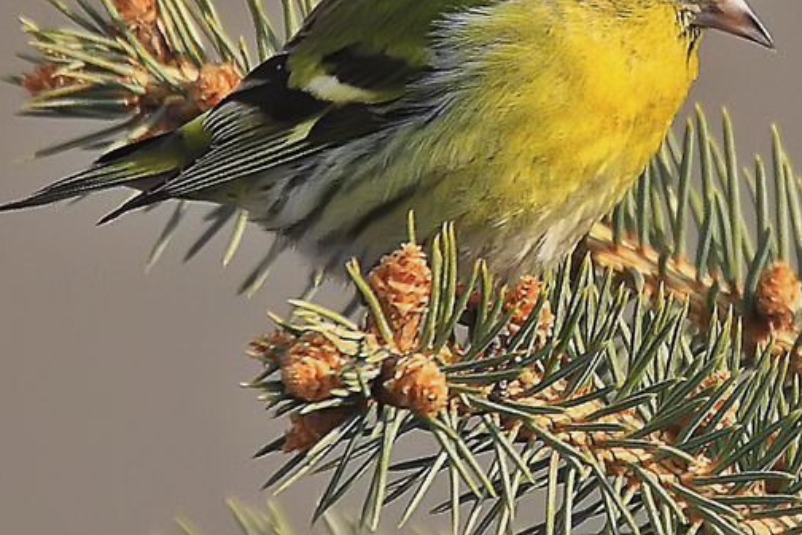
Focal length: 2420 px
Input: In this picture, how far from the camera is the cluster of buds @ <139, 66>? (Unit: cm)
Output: 34.6 cm
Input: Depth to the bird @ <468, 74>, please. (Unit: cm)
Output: 38.6 cm
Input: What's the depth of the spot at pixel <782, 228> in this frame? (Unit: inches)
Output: 12.3 in
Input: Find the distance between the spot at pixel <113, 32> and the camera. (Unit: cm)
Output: 34.2 cm
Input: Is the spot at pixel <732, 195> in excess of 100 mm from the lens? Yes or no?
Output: yes
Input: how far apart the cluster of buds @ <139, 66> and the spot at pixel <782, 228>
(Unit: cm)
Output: 9.9 cm
